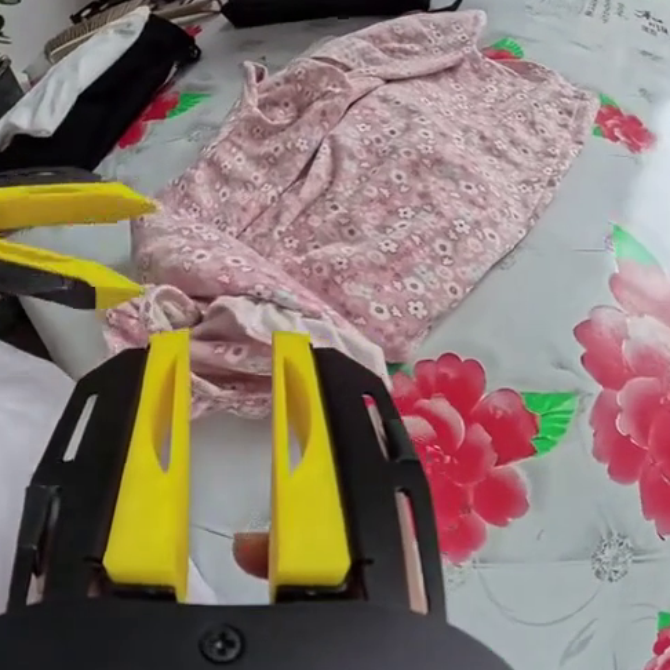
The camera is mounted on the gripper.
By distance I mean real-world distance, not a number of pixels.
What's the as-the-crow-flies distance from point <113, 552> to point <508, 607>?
0.262 metres
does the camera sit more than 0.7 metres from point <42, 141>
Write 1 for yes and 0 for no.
0
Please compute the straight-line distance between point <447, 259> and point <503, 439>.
0.143 metres
